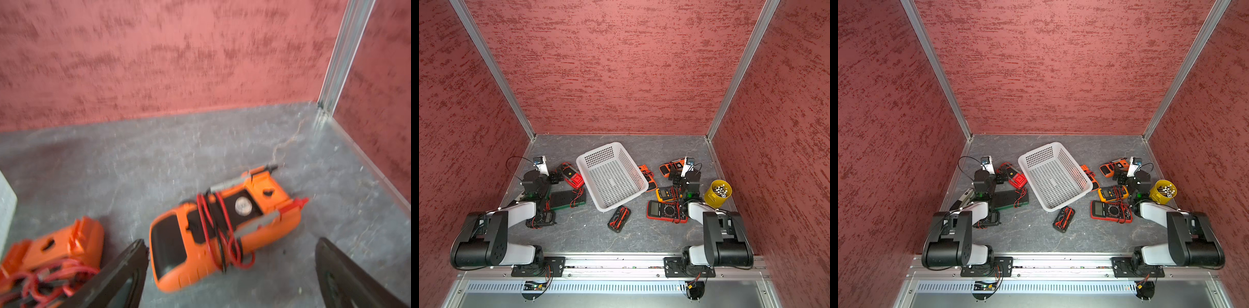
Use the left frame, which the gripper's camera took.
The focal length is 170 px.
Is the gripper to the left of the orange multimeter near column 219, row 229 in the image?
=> no
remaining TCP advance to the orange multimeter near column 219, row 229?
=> 6.5 cm
